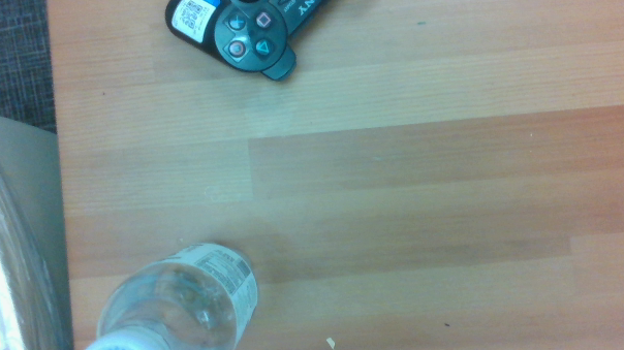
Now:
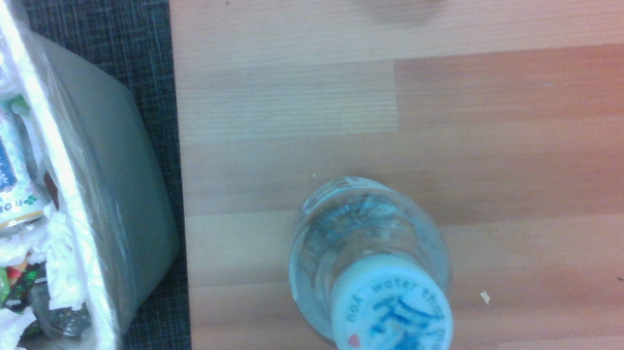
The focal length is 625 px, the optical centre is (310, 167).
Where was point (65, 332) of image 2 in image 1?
out of view
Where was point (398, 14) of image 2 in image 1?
[250, 100]
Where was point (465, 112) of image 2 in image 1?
[309, 181]
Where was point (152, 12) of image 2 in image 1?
hidden
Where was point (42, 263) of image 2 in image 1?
out of view
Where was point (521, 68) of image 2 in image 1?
[355, 143]
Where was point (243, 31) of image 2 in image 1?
[118, 118]
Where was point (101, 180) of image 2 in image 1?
[27, 240]
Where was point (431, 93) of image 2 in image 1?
[280, 166]
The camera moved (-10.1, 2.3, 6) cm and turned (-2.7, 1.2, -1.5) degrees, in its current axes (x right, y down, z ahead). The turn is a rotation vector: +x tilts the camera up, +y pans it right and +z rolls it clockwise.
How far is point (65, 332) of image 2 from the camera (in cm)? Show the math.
Same point in image 1: out of view, so can't triangulate
Depth by eye: about 52.3 cm
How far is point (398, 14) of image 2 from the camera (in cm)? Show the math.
Same point in image 1: (250, 100)
Lens distortion: small
Without the rotation = (250, 100) rotated by (2.7, -1.2, 1.5) degrees = (239, 68)
Disparity in x = 239 - 398 = -159 px
Pixels from centre = 239 - 310 = -71 px
Depth = (focal length * move right - pixels from centre * move ahead) / disparity = (625 * (-10.1) - (-71) * 6) / (-159) = (-6312.5 - (-426)) / (-159) = -5886.5 / (-159) = 37.0 cm
